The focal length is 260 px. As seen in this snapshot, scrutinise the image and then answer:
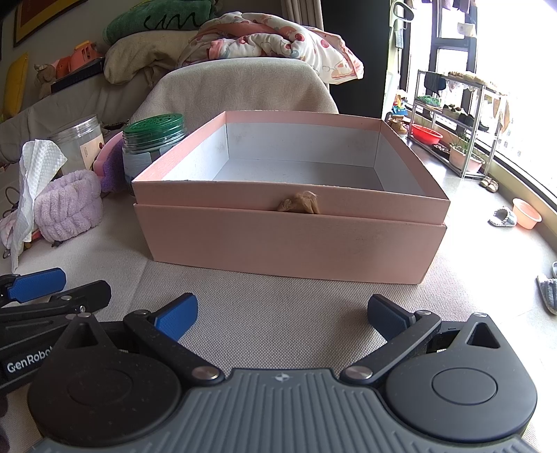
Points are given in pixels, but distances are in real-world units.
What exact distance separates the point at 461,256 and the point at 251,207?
182mm

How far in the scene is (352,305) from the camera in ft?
0.510

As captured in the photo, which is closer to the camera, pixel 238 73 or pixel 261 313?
pixel 261 313

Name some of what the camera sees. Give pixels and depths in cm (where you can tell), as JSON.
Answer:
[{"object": "small tan scrap", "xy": [299, 204], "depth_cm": 13.9}, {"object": "clear jar", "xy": [78, 143]}, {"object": "pink box", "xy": [289, 223], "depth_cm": 14.7}]

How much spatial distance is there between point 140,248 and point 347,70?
60.0cm

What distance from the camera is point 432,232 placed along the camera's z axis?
0.138 m

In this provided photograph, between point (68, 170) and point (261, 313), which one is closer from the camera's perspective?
point (261, 313)

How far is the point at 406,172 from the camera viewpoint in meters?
0.199

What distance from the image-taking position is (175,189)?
14.5 cm

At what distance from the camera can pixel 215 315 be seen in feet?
0.490

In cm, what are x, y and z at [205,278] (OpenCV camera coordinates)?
(-5.3, 3.0, 17.2)

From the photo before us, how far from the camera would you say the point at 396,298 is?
15.8 cm

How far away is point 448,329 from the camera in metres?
0.076

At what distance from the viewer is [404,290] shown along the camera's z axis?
163 millimetres

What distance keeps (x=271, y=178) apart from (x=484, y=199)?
1774 millimetres

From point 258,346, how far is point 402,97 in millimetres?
3411

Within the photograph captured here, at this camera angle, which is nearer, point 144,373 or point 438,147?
point 144,373

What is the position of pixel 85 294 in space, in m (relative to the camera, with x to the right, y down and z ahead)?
(-0.107, 0.032, 0.109)
